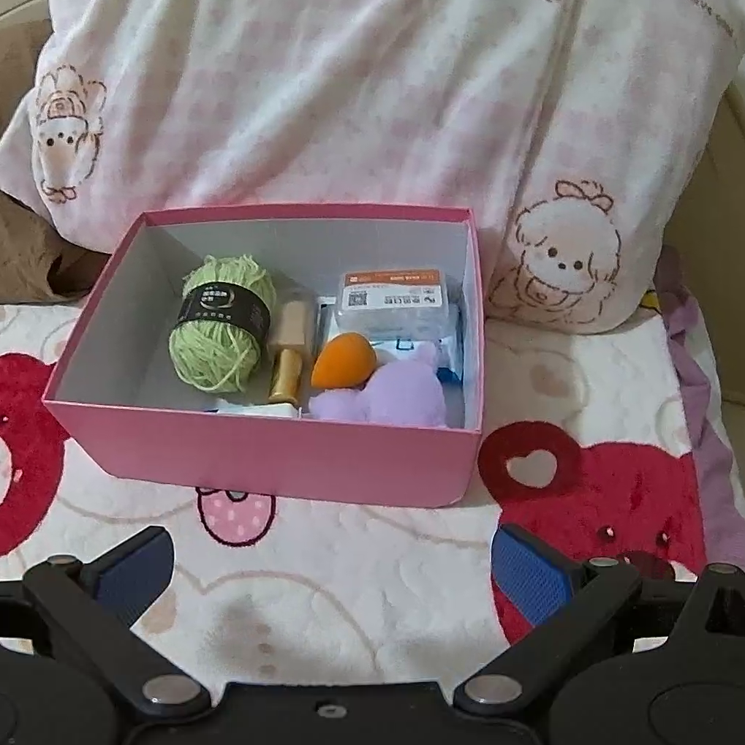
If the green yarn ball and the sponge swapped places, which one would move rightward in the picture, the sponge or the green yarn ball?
the green yarn ball
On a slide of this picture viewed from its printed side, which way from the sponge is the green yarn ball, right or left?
left
